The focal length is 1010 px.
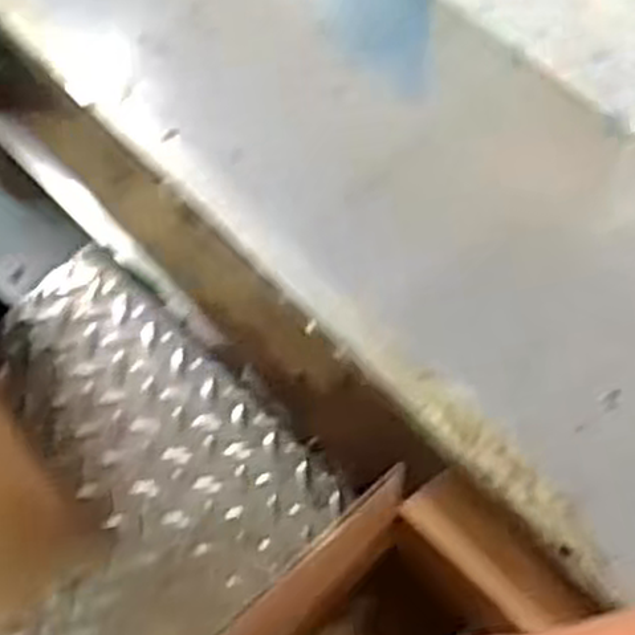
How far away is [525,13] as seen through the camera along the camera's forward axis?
650 mm

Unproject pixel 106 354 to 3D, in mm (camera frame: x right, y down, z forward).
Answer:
(-202, 33, 1000)

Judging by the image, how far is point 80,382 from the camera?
39.06 inches

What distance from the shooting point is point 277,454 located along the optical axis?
0.953 m

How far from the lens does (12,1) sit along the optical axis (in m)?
0.733

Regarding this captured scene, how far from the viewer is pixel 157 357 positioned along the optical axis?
0.985 m

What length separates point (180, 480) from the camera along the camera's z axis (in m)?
0.962

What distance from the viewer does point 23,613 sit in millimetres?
914

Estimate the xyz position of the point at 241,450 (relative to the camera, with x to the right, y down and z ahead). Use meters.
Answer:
(-0.068, 0.119, 0.960)

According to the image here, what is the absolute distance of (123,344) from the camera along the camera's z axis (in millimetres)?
1002

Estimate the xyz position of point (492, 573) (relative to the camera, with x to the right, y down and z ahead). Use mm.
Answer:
(102, 145, 600)

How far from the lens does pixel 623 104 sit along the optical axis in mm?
649

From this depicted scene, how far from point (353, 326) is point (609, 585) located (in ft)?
0.682
